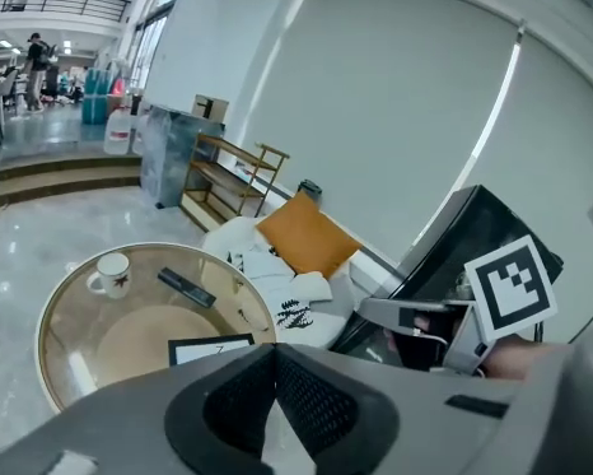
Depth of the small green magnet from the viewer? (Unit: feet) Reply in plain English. I don't see any small green magnet in this image.
Point to an orange cushion, then give the depth in feet. x=298, y=234, 3.7 ft
